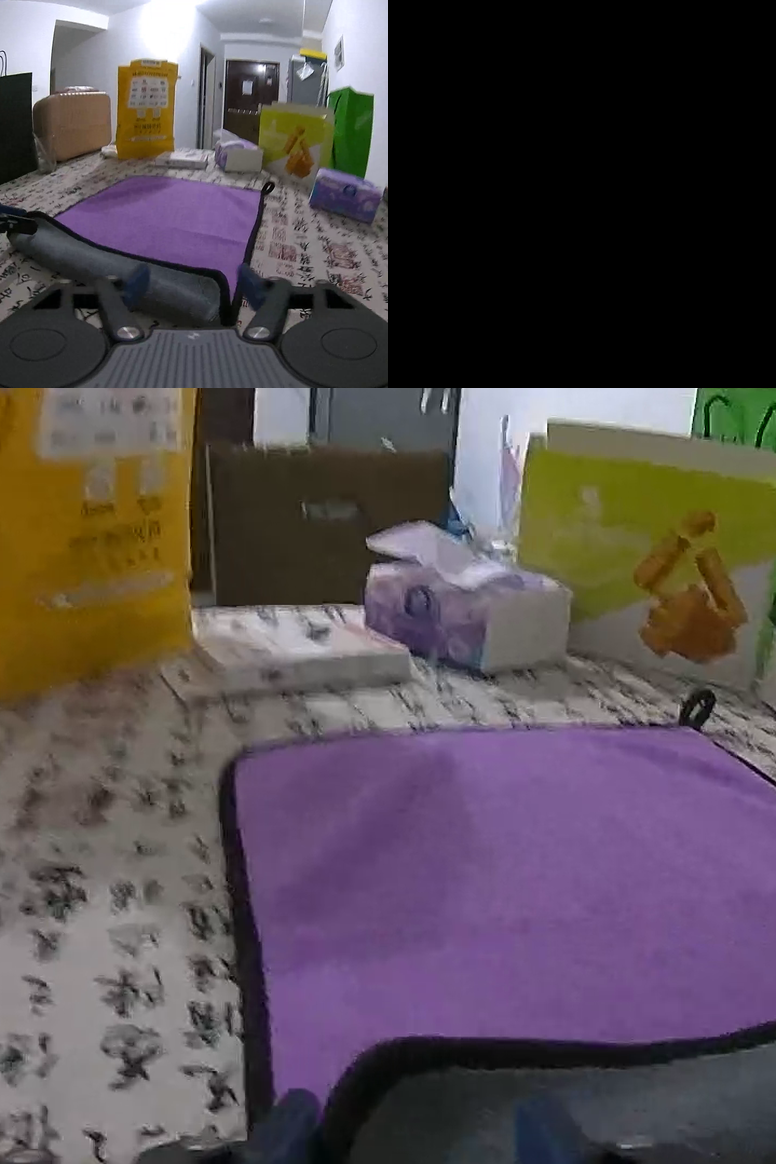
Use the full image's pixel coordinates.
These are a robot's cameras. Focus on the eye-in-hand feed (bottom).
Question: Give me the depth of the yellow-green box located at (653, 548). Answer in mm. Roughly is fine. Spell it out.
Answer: five hundred ninety-eight millimetres

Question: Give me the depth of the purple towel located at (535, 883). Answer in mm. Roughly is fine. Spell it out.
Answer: three hundred millimetres

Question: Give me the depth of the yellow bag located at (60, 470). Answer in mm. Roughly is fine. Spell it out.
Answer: four hundred fifty-nine millimetres

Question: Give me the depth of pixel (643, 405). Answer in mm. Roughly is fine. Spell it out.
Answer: one thousand six hundred thirty-two millimetres

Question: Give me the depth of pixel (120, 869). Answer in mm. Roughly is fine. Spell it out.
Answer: three hundred five millimetres

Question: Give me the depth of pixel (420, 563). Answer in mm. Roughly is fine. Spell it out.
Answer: five hundred ninety-two millimetres

